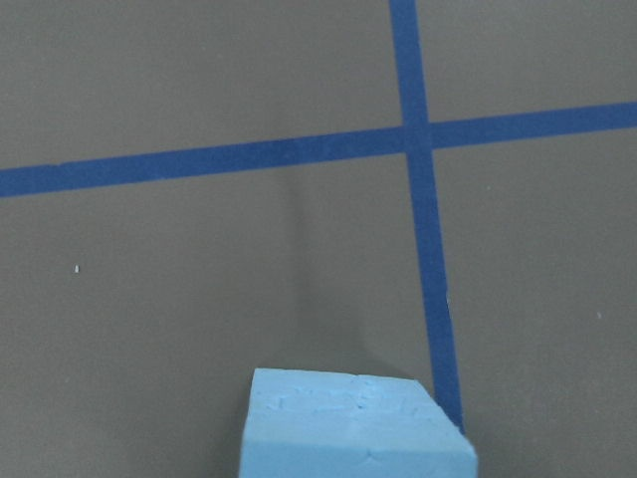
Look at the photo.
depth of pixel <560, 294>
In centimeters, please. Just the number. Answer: 18.1
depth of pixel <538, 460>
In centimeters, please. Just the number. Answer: 18.2
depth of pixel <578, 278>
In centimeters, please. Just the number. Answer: 18.1
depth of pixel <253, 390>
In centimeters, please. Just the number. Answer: 14.9
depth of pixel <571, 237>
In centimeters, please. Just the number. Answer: 18.1
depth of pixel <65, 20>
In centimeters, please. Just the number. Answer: 16.6
